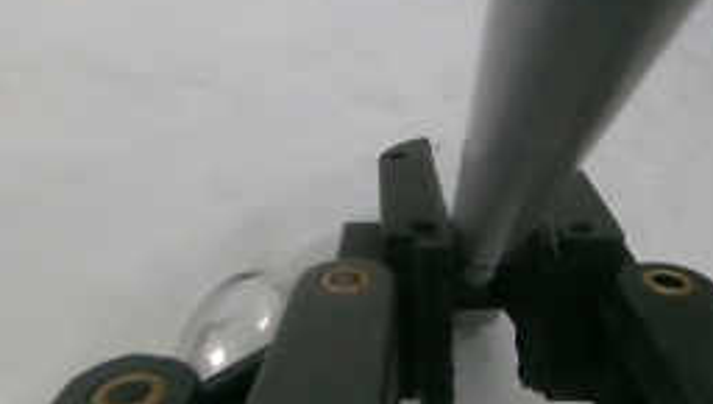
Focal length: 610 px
1. What is the true 3D distance from the glossy board @ 51,84 to the spot at 213,45? Answer in a sentence.
The direct distance between the glossy board @ 51,84 and the spot at 213,45 works out to 3.0 cm.
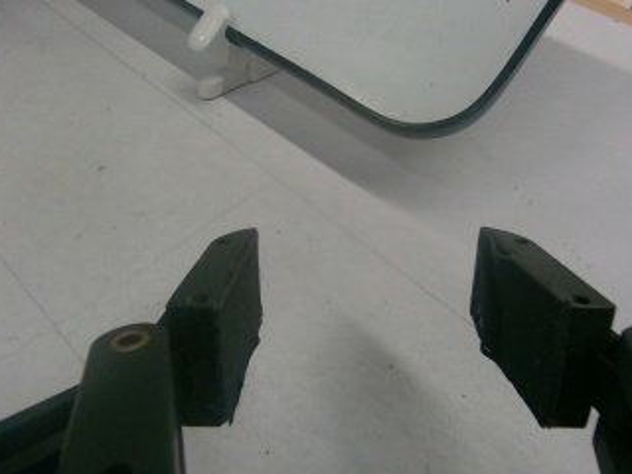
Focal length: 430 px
2. What is the true 3D distance from the small white clip @ 212,38 to the spot at 540,368? Answer in a sentence.
The direct distance between the small white clip @ 212,38 and the spot at 540,368 works out to 17.2 cm.
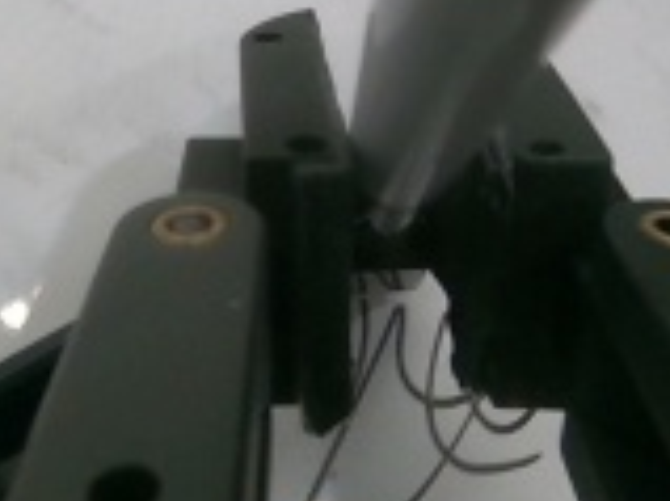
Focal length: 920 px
3. What is the true 3D distance from the spot at 174,364 to the spot at 617,145? Answer in a sentence.
The direct distance between the spot at 174,364 and the spot at 617,145 works out to 11.3 cm.
